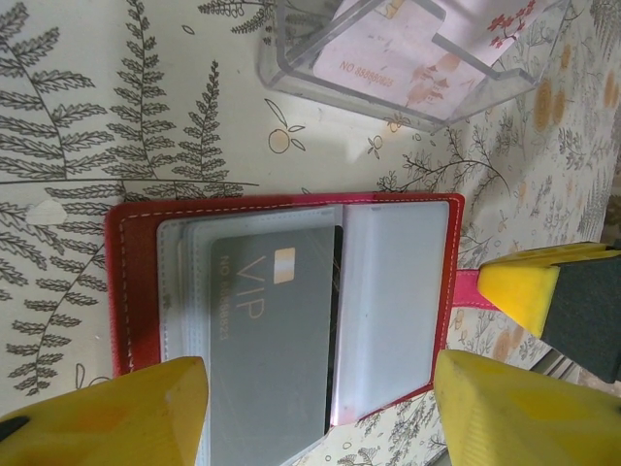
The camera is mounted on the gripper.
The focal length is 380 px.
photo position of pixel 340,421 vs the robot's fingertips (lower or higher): Lower.
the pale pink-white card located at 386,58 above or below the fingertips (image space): Above.
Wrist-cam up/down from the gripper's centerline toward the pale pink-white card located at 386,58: Up.
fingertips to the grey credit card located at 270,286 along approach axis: 1 inch.
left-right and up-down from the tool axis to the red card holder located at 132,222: Left 2 inches and up 1 inch.
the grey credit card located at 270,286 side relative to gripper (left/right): Left.
